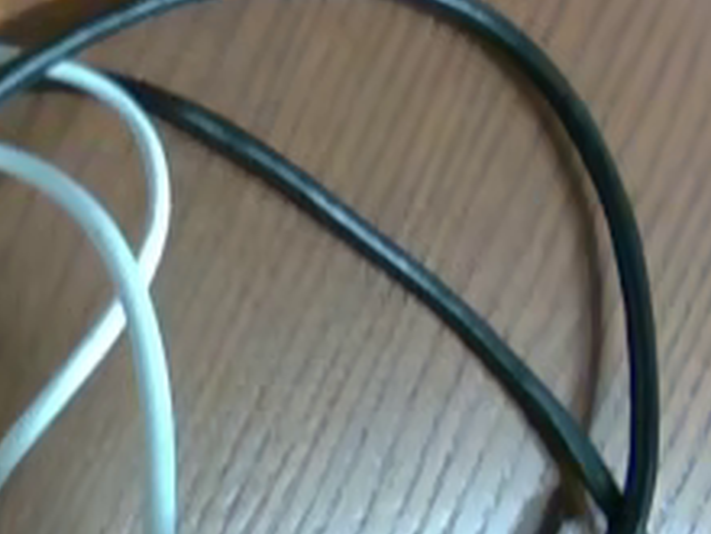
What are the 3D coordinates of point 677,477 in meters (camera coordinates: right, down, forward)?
(0.056, 0.038, 0.202)

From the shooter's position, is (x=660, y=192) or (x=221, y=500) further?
(x=660, y=192)

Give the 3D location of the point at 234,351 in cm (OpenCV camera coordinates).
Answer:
(-2.0, 1.4, 17.6)

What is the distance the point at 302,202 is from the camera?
18.1 cm

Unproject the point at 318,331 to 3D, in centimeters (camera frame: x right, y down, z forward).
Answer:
(-0.7, 1.1, 18.1)

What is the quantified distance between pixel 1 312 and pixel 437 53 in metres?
0.09

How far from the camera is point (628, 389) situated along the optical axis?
7.89 inches

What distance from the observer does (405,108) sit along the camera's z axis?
0.19 m

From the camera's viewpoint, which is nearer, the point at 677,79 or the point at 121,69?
the point at 121,69

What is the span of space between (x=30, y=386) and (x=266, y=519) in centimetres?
4.5

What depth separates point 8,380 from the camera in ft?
0.53

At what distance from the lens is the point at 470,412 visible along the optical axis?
189 mm

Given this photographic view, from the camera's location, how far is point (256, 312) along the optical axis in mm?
178

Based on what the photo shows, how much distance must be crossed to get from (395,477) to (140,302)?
5.3 cm

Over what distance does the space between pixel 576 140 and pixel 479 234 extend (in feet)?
0.08

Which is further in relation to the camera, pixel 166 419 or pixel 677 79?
pixel 677 79

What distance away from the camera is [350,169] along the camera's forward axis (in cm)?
18.7

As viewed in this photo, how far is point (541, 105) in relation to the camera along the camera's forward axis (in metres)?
0.20

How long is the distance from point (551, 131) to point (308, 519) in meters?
0.08

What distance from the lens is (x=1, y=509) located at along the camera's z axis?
0.16 m
